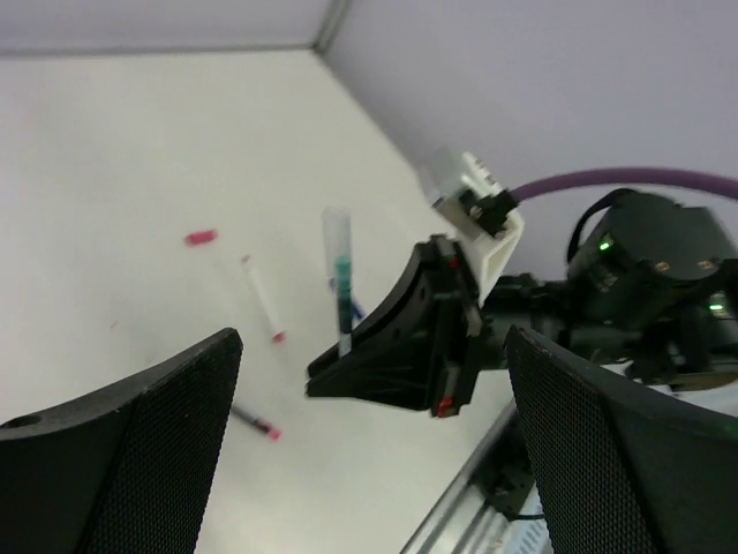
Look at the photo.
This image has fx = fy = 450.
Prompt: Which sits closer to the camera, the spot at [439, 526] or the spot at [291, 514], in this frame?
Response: spot at [291, 514]

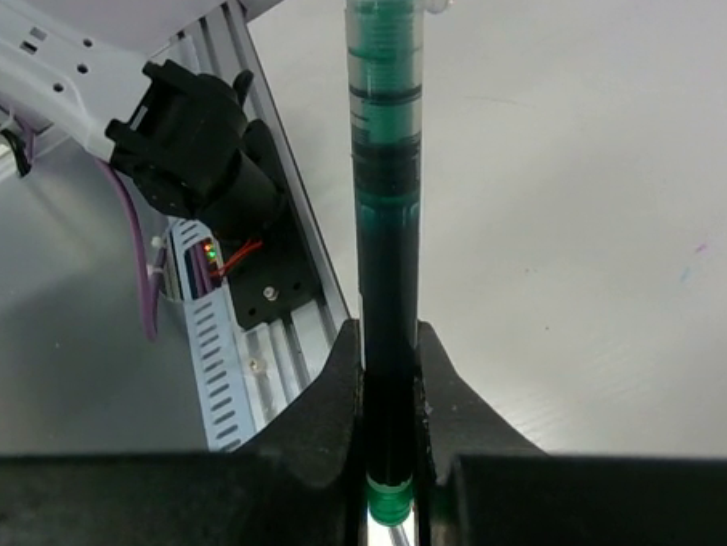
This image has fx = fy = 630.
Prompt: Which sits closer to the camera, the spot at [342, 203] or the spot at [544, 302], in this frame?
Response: spot at [544, 302]

